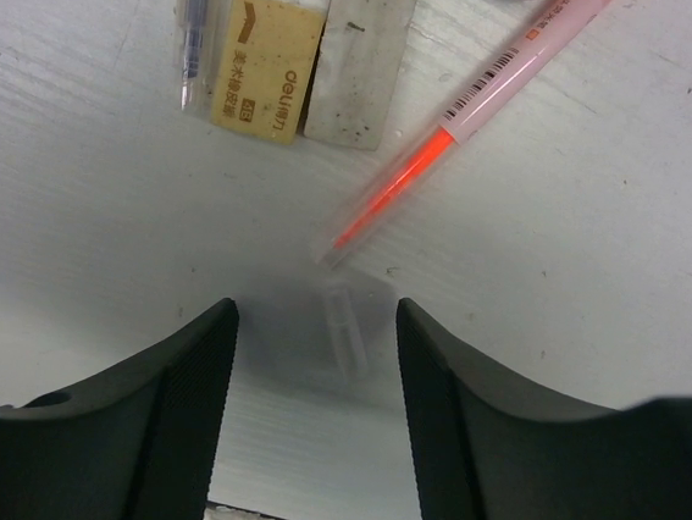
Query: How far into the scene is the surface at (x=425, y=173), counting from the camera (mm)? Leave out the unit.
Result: 138
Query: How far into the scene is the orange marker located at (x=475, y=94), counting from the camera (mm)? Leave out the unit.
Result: 126
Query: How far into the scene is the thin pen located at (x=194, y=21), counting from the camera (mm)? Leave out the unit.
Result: 117
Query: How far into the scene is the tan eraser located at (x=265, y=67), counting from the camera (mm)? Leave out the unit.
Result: 114
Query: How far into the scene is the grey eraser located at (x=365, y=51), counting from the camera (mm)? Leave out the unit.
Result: 116
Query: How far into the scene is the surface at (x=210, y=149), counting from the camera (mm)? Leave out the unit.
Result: 132
